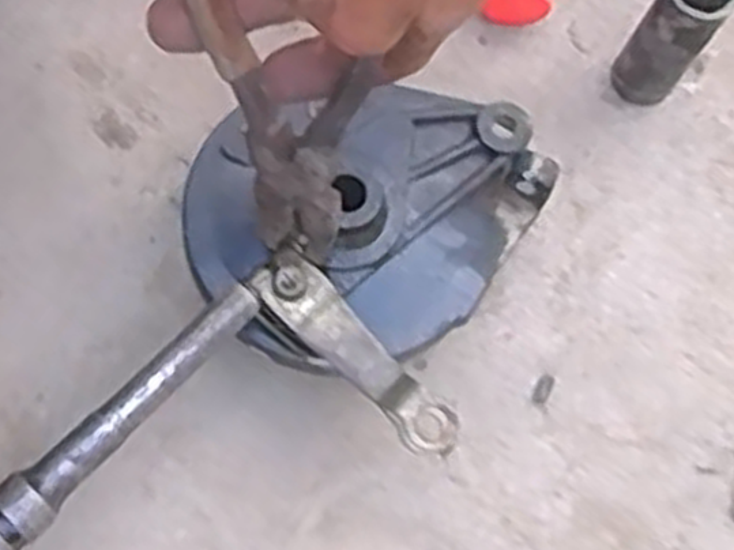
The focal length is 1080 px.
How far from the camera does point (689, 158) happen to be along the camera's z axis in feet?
1.698

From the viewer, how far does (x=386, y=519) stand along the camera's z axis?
0.453 metres

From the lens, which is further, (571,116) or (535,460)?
(571,116)

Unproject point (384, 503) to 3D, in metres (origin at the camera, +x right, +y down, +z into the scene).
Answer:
(0.007, 0.095, 0.454)

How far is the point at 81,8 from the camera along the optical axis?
0.509 m

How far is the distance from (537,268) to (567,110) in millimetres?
82

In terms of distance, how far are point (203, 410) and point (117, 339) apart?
4.9 cm

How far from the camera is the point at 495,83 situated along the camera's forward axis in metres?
0.521

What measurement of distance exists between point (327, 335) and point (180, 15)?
0.136m

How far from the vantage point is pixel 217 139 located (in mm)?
450

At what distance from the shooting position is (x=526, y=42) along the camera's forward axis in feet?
1.734

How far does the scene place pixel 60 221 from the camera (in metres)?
0.479

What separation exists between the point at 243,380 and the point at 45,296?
0.312 feet

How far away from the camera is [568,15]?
0.538 m

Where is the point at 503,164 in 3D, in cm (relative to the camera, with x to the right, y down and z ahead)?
(5.7, -4.7, 45.8)

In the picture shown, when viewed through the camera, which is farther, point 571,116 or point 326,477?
point 571,116

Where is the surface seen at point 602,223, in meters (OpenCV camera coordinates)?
(0.108, -0.024, 0.503)

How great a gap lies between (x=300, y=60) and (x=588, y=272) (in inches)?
8.10

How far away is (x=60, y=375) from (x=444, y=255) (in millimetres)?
171

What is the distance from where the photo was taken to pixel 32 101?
49.5 cm
